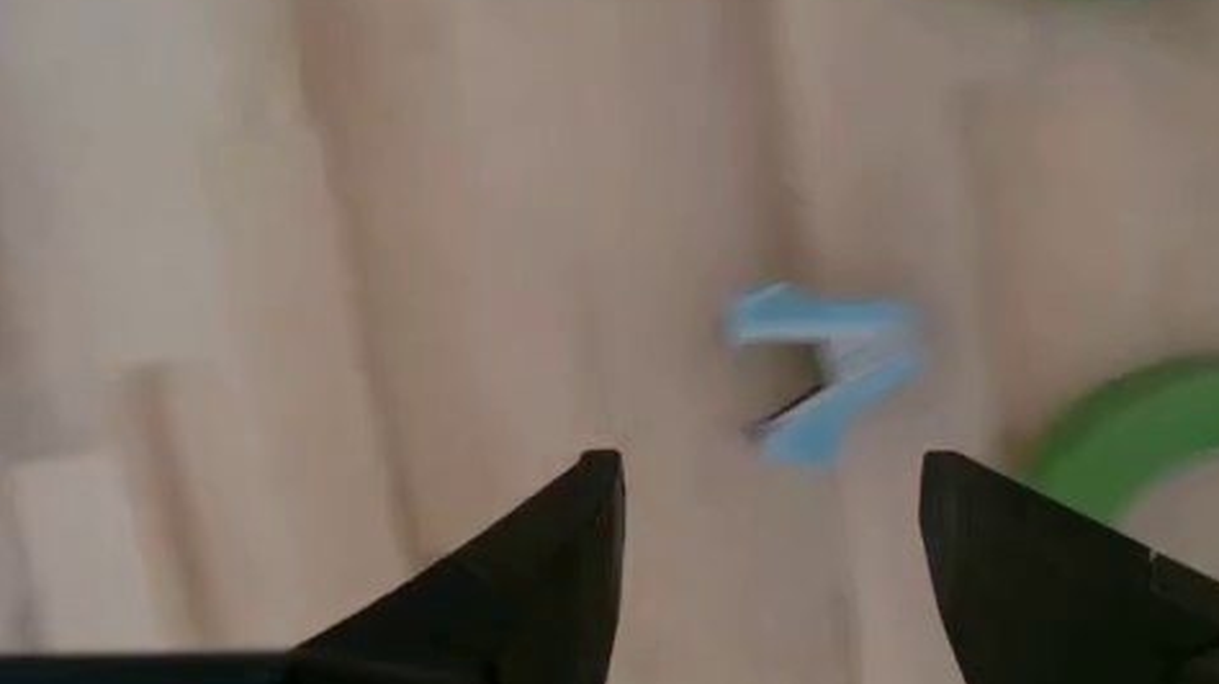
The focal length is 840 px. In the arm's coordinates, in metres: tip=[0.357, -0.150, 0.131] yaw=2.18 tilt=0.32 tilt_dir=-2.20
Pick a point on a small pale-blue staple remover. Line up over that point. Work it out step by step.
Small pale-blue staple remover: pixel (875, 363)
Going straight down, the gripper lands at: (789, 397)
Error right in the image ≈ 0.023 m
Error up in the image ≈ 0.009 m
Image right, in the arm's axes = (cos(yaw), sin(yaw)) = (cos(2.18), sin(2.18)) = (-0.572, 0.820)
Image up, in the arm's axes = (-sin(yaw), cos(yaw)) = (-0.820, -0.572)
Move = error right × image right + error up × image up = 0.023 × (-0.572, 0.820) + 0.009 × (-0.820, -0.572) = (-0.021, 0.014) m
New position = tip + move = (0.357, -0.150) + (-0.021, 0.014) = (0.336, -0.136) m
Distance to move = √((-0.021)² + 0.014²) = 0.025 m
Lined up before moving (within 0.02 m)? 0.025 ≥ 0.02, so no
